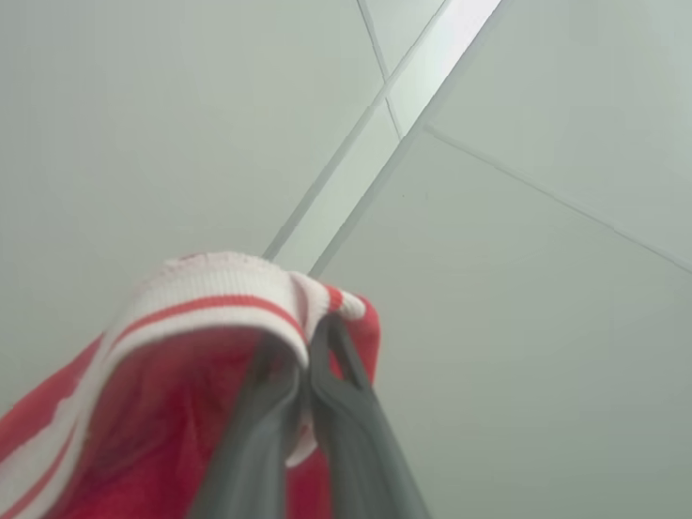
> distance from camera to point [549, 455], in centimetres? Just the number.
64.3
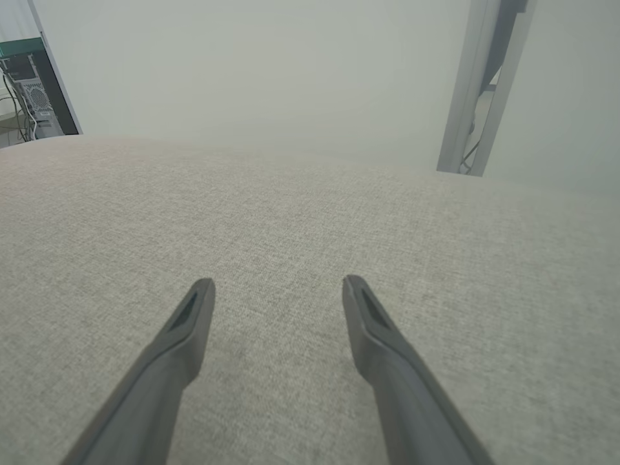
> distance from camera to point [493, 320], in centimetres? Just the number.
11.8
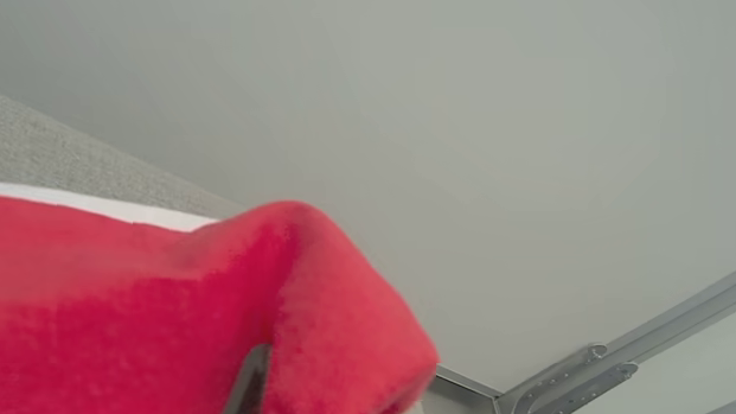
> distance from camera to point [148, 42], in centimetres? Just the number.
47.4
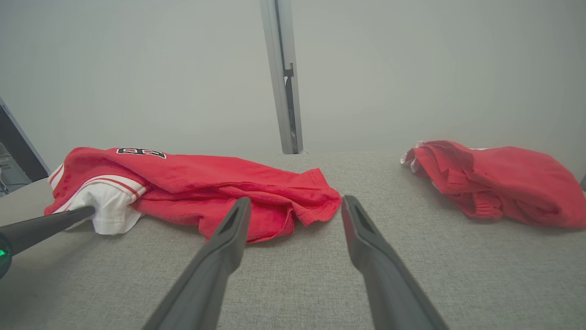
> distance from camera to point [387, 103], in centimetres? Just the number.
63.1
